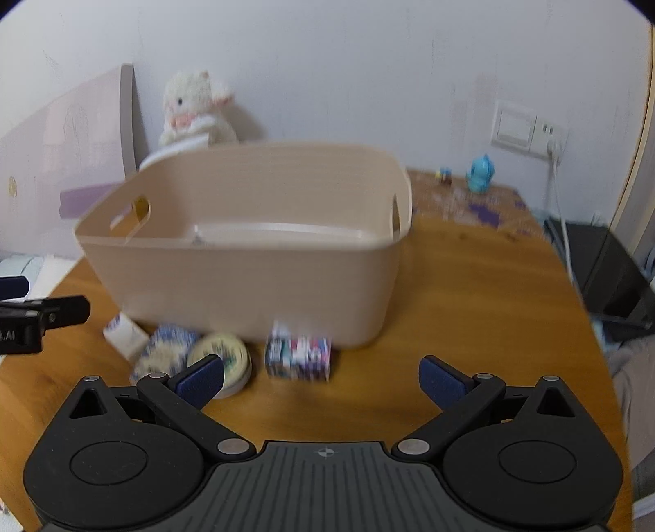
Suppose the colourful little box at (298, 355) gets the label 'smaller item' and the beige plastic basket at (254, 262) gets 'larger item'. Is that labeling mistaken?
no
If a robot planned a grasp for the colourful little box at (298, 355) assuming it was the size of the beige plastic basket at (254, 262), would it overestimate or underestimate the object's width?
overestimate
